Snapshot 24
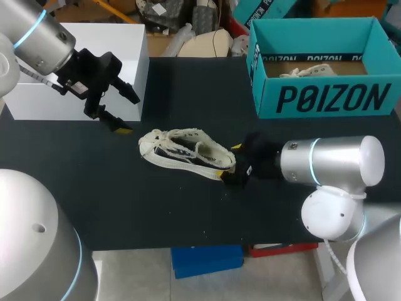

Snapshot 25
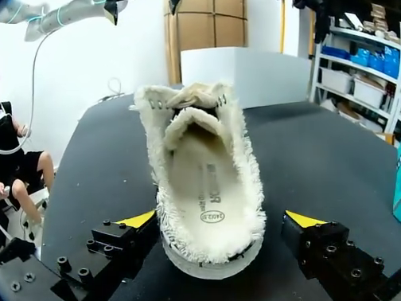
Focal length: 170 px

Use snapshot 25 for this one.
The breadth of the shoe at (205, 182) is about 3 inches.
